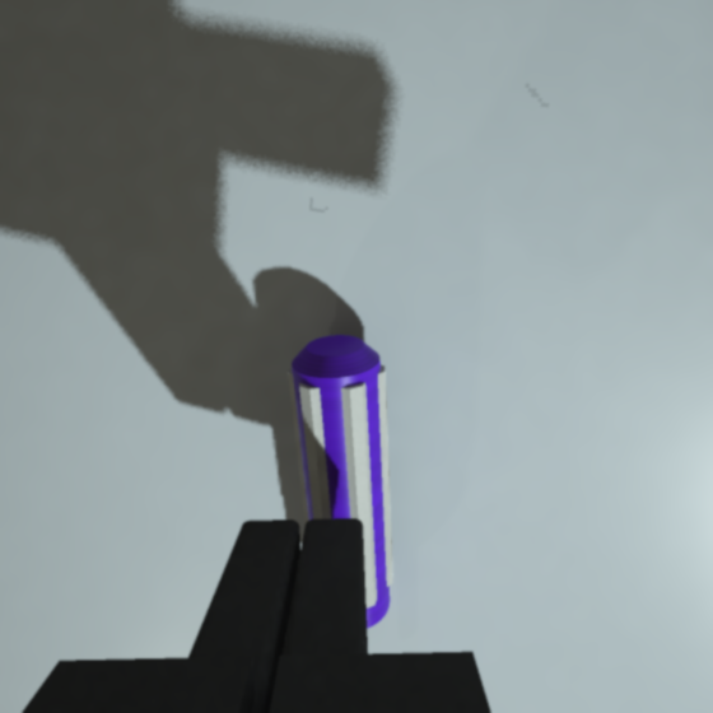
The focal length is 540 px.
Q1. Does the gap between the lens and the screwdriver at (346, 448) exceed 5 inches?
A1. no

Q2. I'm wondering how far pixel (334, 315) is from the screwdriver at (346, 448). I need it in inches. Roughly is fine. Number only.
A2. 1

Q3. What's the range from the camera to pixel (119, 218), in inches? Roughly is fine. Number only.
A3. 4

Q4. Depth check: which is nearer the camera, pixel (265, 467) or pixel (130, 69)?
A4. pixel (130, 69)

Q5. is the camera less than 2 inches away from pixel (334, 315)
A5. no

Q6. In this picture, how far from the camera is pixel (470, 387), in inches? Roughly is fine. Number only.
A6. 4

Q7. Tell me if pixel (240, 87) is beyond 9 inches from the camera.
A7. no

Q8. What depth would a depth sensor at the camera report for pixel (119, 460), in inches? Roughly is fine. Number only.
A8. 5

